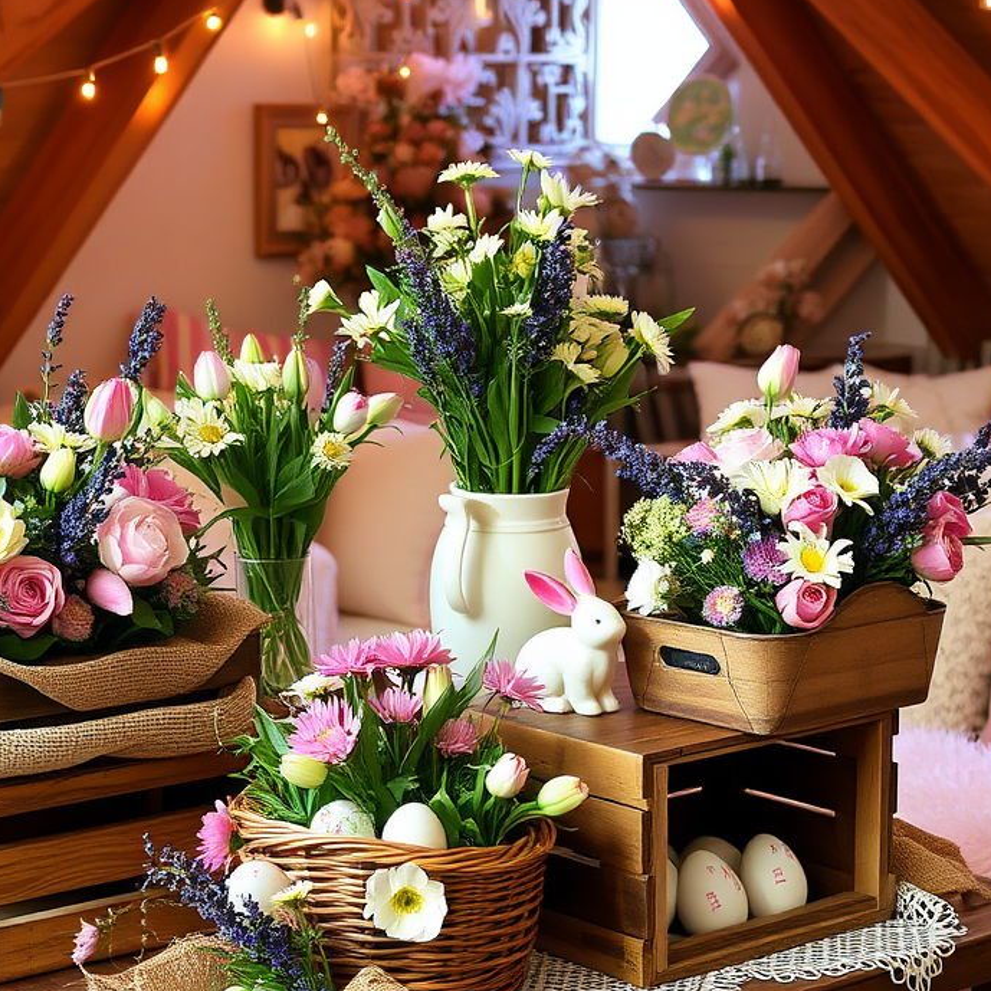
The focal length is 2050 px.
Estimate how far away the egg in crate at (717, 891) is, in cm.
194.7
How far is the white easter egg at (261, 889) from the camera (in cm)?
172.9
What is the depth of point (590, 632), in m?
1.926
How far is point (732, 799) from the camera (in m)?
1.933
